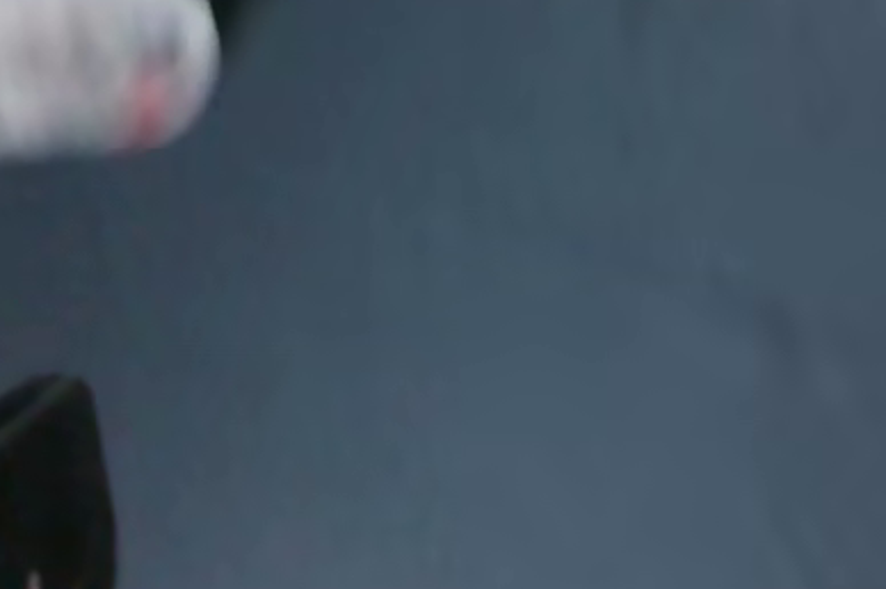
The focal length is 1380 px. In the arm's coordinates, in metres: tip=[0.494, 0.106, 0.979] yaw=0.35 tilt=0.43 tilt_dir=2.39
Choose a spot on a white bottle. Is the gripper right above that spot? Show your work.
White bottle: pixel (17, 55)
Going straight down, the gripper lands at: (820, 216)
Offset right in the picture ~ -0.185 m
Offset up in the picture ~ 0.042 m
Picture right, in the arm's axes = (cos(yaw), sin(yaw)) = (cos(0.35), sin(0.35)) = (0.939, 0.343)
Picture up, in the arm's axes = (-sin(yaw), cos(yaw)) = (-0.343, 0.939)
Move = offset right * picture right + offset up * picture up = -0.185 * (0.939, 0.343) + 0.042 * (-0.343, 0.939) = (-0.188, -0.024) m
Target = tip + move = (0.494, 0.106) + (-0.188, -0.024) = (0.306, 0.082) m
Length of the move = sqrt((-0.188)**2 + (-0.024)**2) = 0.190 m
Lined up (within 0.02 m)? 0.190 >= 0.02, so no
